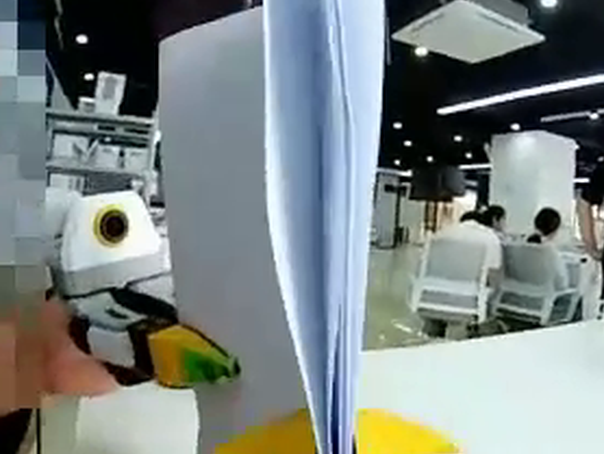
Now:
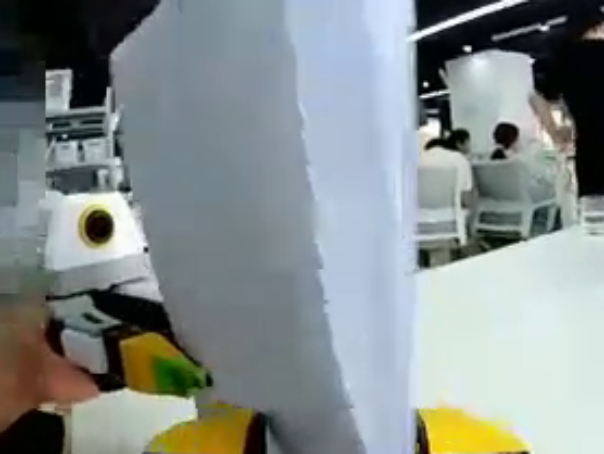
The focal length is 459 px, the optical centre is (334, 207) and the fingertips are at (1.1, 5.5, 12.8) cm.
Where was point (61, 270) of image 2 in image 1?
[77, 269]
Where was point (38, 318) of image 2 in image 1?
[68, 316]
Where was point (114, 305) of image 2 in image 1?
[135, 301]
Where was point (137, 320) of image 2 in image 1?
[162, 314]
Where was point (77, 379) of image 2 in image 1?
[94, 373]
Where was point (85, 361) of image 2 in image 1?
[110, 356]
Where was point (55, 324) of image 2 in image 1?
[79, 321]
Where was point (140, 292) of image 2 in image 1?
[153, 290]
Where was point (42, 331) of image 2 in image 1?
[70, 329]
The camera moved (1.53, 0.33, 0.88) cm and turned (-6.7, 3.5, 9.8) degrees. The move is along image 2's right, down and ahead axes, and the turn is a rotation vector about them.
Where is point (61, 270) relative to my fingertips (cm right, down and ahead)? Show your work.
In image 1: (77, 269)
Lens distortion: too large to triangulate
Depth by eye ≈ 24.1 cm
Right of the camera ≈ -16.5 cm
Down from the camera ≈ 3.8 cm
From the fingertips = (right, down, depth) − fingertips = (-16.5, 3.8, 24.1) − (1.1, 5.5, 12.8) = (-17.6, -1.7, 11.3) cm
Is that point where the fingertips would close? no
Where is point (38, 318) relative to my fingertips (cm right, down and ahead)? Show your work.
In image 1: (68, 316)
Lens distortion: too large to triangulate
Depth by eye ≈ 25.0 cm
Right of the camera ≈ -19.5 cm
Down from the camera ≈ 7.3 cm
From the fingertips = (right, down, depth) − fingertips = (-19.5, 7.3, 25.0) − (1.1, 5.5, 12.8) = (-20.6, 1.8, 12.2) cm
Is that point where the fingertips would close? no
